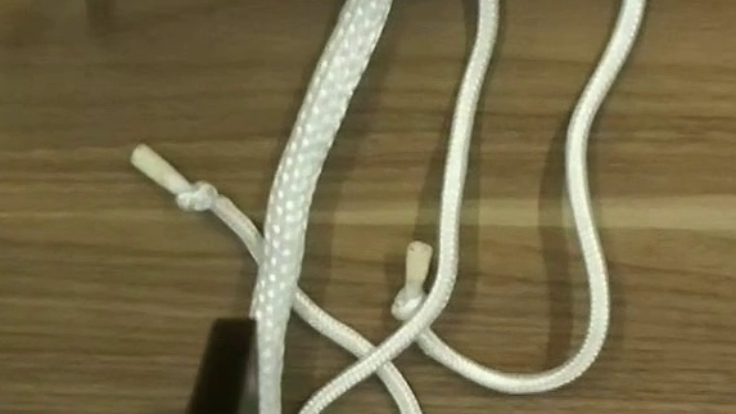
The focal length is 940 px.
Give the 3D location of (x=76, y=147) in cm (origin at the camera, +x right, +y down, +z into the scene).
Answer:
(-9.6, -2.0, 30.8)

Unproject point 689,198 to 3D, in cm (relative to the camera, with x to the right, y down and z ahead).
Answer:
(10.6, -0.3, 31.7)

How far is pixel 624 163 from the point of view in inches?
12.33

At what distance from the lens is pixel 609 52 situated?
0.979 feet

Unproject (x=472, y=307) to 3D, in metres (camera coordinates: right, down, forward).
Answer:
(0.036, 0.035, 0.327)

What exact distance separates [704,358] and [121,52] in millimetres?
224

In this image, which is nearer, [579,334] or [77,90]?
[77,90]

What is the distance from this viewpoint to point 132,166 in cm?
31.0

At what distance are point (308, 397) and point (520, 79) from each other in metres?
0.134

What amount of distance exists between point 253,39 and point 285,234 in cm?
6.3

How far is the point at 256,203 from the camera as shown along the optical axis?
1.034ft

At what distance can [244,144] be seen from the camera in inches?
12.17

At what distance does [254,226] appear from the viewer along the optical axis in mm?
315

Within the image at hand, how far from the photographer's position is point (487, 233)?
1.048 feet

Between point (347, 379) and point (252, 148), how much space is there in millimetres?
87

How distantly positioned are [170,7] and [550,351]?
0.570 feet

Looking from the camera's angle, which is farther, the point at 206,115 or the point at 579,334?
the point at 579,334

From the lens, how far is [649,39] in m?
0.301

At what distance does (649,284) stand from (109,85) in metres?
0.193

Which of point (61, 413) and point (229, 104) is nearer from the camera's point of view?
point (229, 104)

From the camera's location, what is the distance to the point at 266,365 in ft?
1.049
